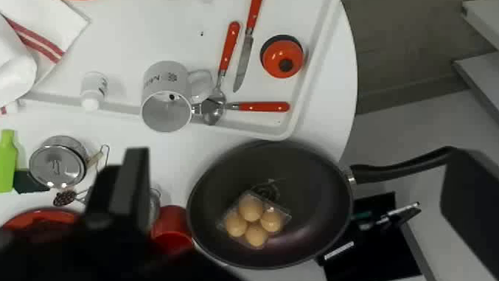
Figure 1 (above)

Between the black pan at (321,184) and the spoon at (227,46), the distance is 35 cm.
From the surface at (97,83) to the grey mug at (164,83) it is 12 cm.
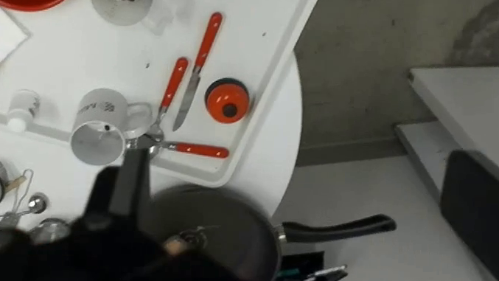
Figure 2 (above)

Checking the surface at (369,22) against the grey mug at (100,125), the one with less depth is the grey mug at (100,125).
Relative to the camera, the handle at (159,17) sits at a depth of 77 cm.
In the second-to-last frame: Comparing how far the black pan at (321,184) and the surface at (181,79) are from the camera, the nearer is the surface at (181,79).
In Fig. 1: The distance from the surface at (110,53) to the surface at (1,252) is 80 cm.
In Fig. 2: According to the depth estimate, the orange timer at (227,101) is 82 cm from the camera.
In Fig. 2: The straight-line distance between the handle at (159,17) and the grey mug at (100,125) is 18 cm.
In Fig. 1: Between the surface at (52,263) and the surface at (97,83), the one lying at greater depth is the surface at (97,83).
